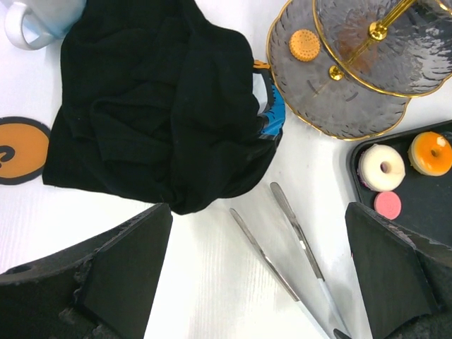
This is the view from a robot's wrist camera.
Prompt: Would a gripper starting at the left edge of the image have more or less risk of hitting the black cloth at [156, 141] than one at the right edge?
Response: More

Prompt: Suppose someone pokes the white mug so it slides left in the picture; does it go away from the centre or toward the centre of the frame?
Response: Away from the centre

